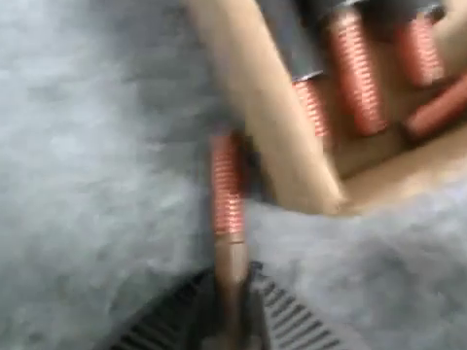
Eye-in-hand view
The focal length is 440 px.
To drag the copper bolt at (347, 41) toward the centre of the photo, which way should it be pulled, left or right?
left

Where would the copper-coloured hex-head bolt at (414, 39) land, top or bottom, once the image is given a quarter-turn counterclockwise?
top

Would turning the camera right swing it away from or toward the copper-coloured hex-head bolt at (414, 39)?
toward

